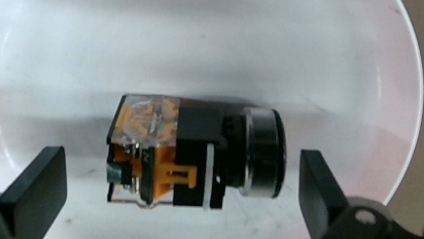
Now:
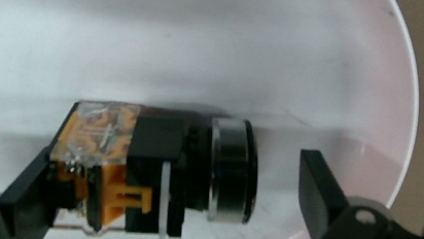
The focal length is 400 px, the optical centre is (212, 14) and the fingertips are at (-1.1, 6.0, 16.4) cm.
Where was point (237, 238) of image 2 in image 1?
[264, 215]
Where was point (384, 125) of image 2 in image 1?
[393, 109]
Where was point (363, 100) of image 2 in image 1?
[374, 88]
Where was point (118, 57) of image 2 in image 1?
[160, 55]
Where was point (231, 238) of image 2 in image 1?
[259, 215]
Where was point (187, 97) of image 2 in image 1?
[220, 90]
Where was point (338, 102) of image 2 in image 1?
[352, 91]
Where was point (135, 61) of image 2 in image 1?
[174, 58]
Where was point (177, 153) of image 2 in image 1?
[218, 137]
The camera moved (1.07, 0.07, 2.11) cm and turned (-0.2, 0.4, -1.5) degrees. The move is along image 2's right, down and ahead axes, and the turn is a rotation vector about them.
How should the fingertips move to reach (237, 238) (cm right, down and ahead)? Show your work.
Match in image 1: (264, 215)
Lens distortion: small
Without the rotation = (264, 215) rotated by (0.2, -0.4, 1.5) degrees = (256, 214)
Disparity in y = 214 - 238 = -24 px
Pixels from centre = 214 - 14 = 200 px
Depth = (focal length · move down - pixels from centre · move ahead) / disparity = (400 · 0.07 - 200 · 2.11) / (-24) = (28 - 422) / (-24) = -394 / (-24) = 16.4 cm
Right of the camera = (x - centre x) · depth / focal length = (237 - 212) · 16.4 / 400 = 1.0 cm
Down from the camera = (y - centre y) · depth / focal length = (238 - 14) · 16.4 / 400 = 9.2 cm
Offset = (right, down, depth) - fingertips = (1.0, 9.2, 16.4) - (-1.1, 6.0, 16.4) = (2.1, 3.2, 0.0) cm
Between the fingers? no
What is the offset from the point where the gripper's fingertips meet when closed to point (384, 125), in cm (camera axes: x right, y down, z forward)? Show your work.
Match in image 1: (393, 109)
Lens distortion: small
Without the rotation = (393, 109) rotated by (0.2, -0.4, 1.5) degrees = (387, 112)
Disparity in y = 112 - 125 = -13 px
Pixels from centre = 112 - 14 = 98 px
Depth = (focal length · move down - pixels from centre · move ahead) / disparity = (400 · 0.07 - 98 · 2.11) / (-13) = (28 - 206.78) / (-13) = -178.78 / (-13) = 13.8 cm
Right of the camera = (x - centre x) · depth / focal length = (384 - 212) · 13.8 / 400 = 5.9 cm
Down from the camera = (y - centre y) · depth / focal length = (125 - 14) · 13.8 / 400 = 3.8 cm
Offset = (right, down, depth) - fingertips = (5.9, 3.8, 13.8) - (-1.1, 6.0, 16.4) = (7.0, -2.2, -2.6) cm
Between the fingers? no
